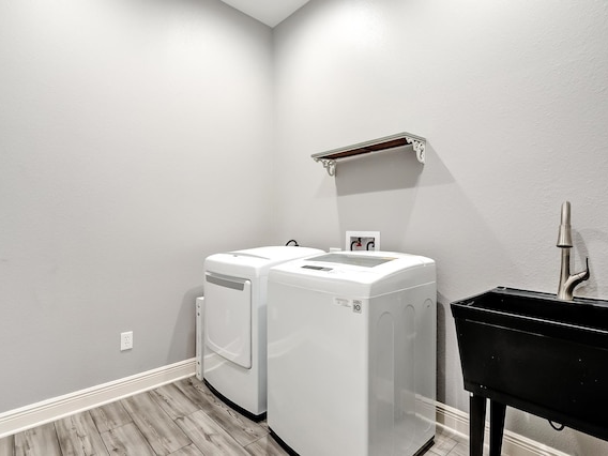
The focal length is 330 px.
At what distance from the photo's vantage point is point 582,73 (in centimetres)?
140

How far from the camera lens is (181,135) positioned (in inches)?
93.1

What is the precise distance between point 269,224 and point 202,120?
999mm

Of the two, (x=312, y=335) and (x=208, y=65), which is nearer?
(x=312, y=335)

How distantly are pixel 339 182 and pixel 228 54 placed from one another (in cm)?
138

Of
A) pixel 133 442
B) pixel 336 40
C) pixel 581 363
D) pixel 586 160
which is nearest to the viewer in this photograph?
pixel 581 363

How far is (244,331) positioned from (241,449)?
55 cm

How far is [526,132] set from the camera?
5.05 ft

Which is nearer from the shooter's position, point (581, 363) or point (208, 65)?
point (581, 363)

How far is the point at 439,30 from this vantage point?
184 cm

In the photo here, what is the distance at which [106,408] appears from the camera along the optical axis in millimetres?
1965

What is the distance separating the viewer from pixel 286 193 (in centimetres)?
282

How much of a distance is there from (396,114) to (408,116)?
0.09 metres

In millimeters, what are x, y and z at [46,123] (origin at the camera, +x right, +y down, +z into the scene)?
(-1437, -583, 1823)

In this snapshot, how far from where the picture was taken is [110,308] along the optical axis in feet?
6.72

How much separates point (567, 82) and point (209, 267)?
205 centimetres

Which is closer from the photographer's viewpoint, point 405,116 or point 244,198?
point 405,116

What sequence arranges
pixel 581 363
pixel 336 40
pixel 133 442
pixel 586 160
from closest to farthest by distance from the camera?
pixel 581 363 < pixel 586 160 < pixel 133 442 < pixel 336 40

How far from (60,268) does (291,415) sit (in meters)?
1.52

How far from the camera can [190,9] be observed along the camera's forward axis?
7.88ft

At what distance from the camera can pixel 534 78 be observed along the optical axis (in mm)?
1517

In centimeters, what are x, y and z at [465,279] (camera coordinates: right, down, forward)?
(83, 27, 174)

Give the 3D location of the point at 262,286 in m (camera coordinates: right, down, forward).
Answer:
(-0.23, 0.32, 1.83)
